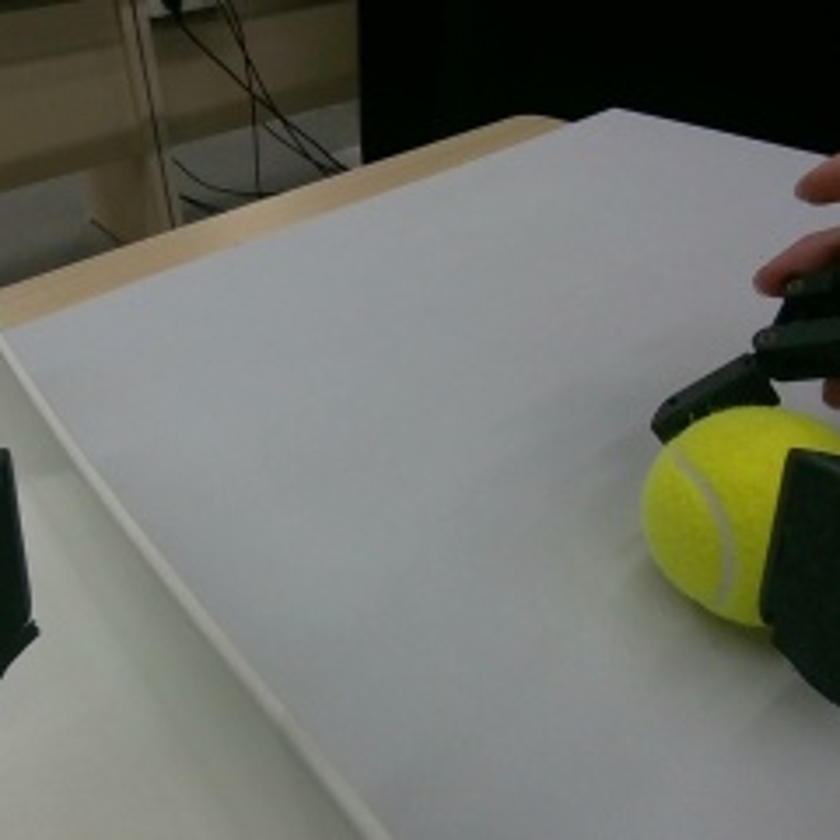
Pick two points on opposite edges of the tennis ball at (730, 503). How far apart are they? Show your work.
Actual size: about 6.4 cm
Endpoints: (679, 589), (786, 412)
Size in pixels = sqrt((786 - 679)^2 + (589 - 412)^2) = 207 px
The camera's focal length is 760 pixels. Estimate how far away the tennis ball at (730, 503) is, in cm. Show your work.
Distance = focal length * actual size / size in pixels = 760 * 6.4 / 207 = 23.5 cm
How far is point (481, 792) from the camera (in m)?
0.207
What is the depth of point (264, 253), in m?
0.492
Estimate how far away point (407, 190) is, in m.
0.577
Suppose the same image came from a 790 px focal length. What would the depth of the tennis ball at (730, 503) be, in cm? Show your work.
Distance = focal length * actual size / size in pixels = 790 * 6.4 / 207 = 24.4 cm
